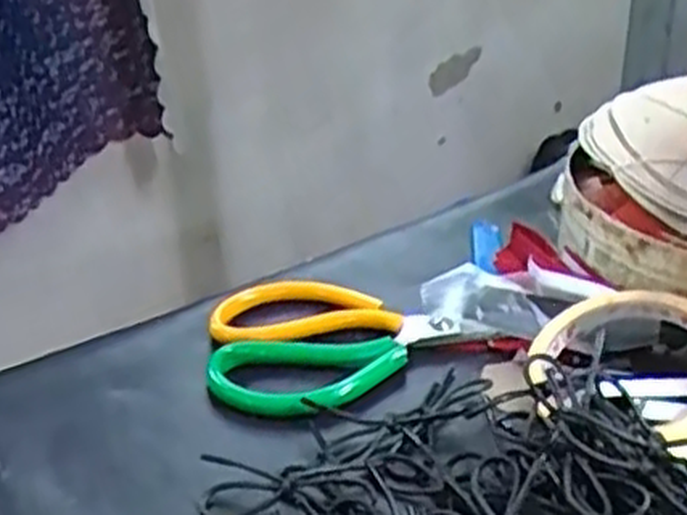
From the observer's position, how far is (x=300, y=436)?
434 millimetres

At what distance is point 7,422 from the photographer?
44.1 centimetres

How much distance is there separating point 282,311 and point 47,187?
816mm

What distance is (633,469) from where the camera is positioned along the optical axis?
34.8 cm

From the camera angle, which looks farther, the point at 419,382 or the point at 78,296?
the point at 78,296

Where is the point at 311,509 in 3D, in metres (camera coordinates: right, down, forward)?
(-0.013, 0.104, 0.386)

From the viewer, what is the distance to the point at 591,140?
0.526 metres

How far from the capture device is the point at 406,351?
18.47 inches

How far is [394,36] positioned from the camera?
1484mm

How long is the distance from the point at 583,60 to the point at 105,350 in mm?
1499

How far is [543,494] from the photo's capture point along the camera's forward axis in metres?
0.370

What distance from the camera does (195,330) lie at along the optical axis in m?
0.513

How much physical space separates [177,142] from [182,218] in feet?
0.430

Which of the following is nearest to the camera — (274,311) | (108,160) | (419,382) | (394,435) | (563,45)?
(394,435)

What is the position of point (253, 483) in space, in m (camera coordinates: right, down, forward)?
(-0.039, 0.097, 0.400)

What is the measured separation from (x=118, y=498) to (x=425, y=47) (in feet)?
4.158

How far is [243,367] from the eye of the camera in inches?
18.50

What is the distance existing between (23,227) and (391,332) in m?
0.840

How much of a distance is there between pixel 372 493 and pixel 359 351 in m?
0.098

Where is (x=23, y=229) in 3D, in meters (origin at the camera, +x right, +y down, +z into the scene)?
(-0.414, -0.036, 1.200)

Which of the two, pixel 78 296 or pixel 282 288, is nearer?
pixel 282 288

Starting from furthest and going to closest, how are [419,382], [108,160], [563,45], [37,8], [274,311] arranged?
[563,45], [108,160], [37,8], [274,311], [419,382]

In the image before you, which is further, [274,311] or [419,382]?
[274,311]
